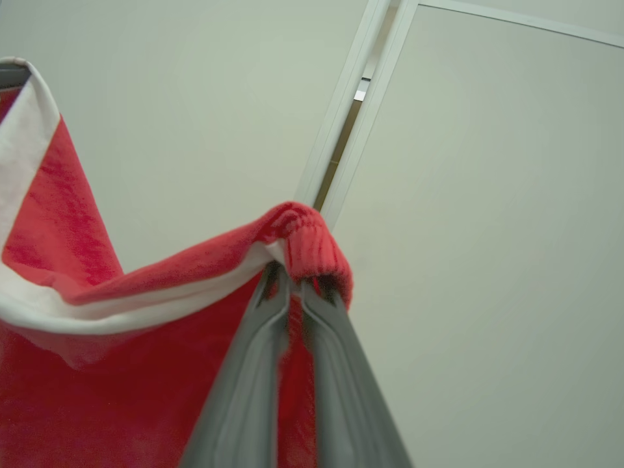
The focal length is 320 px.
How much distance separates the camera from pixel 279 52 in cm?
61.9

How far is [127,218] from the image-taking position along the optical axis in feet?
1.986

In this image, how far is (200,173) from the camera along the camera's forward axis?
23.72 inches

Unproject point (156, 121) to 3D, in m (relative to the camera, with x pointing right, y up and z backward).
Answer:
(-0.318, 0.230, -0.627)

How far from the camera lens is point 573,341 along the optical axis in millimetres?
500

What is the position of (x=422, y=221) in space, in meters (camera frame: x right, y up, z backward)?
(0.181, 0.019, -0.548)

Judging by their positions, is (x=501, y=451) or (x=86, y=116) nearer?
(x=501, y=451)

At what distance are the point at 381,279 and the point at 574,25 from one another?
54.2 cm

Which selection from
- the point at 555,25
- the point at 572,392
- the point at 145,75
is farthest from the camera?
the point at 145,75

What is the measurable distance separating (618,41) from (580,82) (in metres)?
0.100

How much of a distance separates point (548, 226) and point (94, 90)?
0.907 metres

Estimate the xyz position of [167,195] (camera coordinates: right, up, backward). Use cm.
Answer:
(-28.3, 7.5, -60.4)

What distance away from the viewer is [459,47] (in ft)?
1.897

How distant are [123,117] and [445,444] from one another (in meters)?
0.837

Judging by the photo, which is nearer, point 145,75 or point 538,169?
point 538,169

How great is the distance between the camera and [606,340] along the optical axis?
495 millimetres

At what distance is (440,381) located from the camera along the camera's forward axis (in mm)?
514

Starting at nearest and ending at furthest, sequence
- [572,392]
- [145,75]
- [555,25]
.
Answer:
[572,392]
[555,25]
[145,75]

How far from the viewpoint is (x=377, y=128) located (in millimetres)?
578

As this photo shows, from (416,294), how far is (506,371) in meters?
0.170

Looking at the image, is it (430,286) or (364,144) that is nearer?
(430,286)

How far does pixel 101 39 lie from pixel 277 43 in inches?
16.41

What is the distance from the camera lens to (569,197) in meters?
0.525
